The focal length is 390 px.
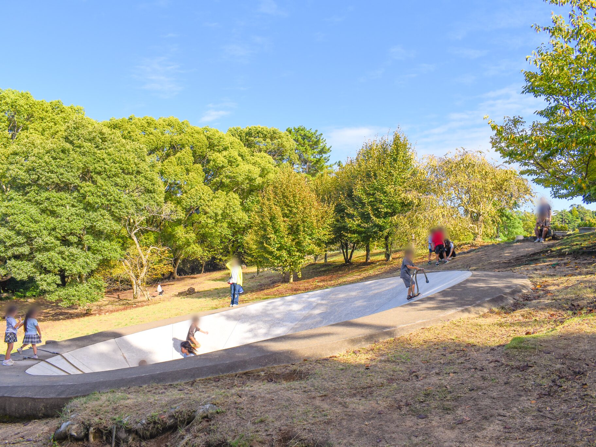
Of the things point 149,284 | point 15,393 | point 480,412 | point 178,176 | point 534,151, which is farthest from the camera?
point 149,284

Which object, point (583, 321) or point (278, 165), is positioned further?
point (278, 165)

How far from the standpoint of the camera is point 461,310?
7846 millimetres

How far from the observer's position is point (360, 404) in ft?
14.1

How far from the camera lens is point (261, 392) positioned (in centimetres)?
479

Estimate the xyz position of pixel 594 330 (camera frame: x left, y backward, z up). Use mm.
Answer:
(-4191, -5667, -1520)

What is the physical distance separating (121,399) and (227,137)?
97.0 ft

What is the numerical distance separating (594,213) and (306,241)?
58882 millimetres

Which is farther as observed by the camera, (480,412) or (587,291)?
(587,291)

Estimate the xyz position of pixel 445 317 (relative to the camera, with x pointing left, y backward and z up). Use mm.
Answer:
(-2810, -7577, -1802)

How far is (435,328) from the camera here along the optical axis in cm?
709

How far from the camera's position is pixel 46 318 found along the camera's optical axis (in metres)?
20.7

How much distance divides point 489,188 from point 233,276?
15.0 meters

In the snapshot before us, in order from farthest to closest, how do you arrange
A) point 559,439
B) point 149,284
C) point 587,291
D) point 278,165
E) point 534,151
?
1. point 278,165
2. point 149,284
3. point 534,151
4. point 587,291
5. point 559,439

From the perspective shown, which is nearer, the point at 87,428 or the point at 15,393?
the point at 87,428

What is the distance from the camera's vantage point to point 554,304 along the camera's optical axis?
7.88 meters

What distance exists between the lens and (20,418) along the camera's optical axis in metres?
5.21

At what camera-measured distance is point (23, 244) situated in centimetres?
1778

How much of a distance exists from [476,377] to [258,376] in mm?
2835

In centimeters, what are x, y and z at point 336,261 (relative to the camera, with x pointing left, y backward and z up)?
(-338, -3476, -335)

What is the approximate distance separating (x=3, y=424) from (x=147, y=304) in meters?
18.6

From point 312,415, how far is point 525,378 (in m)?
2.49

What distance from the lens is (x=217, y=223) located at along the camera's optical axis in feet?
95.8
